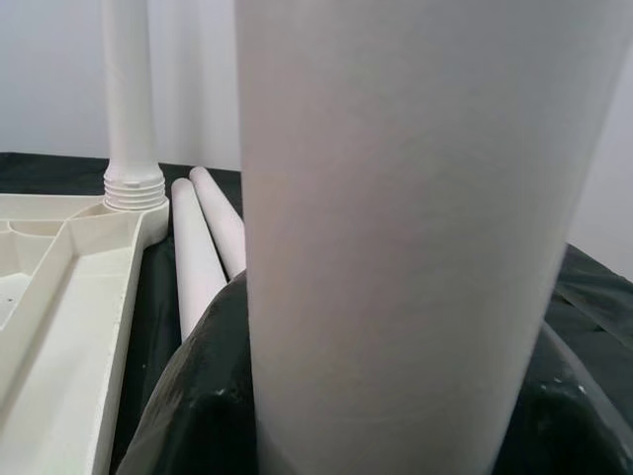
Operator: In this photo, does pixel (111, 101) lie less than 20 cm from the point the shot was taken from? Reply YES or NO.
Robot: NO
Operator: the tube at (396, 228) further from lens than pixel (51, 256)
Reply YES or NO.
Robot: NO
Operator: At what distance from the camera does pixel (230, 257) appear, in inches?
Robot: 12.5 in
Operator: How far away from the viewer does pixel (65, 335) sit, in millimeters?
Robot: 242 mm
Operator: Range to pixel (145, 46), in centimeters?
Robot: 30.6 cm
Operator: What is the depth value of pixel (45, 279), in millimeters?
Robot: 268 mm
